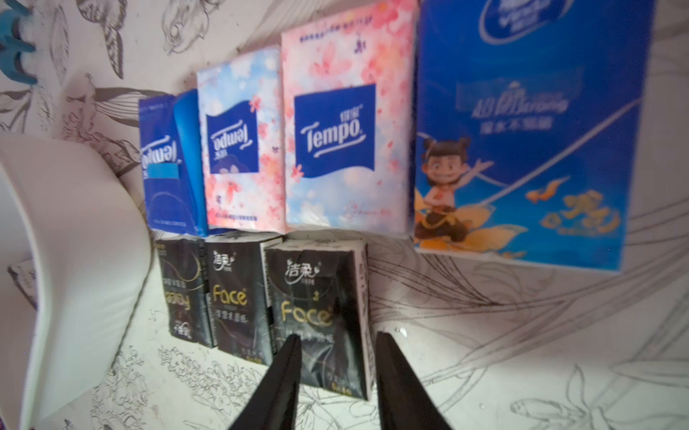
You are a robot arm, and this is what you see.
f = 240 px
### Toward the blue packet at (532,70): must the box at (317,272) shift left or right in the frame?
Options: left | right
right

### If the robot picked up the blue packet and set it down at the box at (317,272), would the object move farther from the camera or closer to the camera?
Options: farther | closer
farther

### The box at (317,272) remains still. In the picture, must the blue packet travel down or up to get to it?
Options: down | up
down

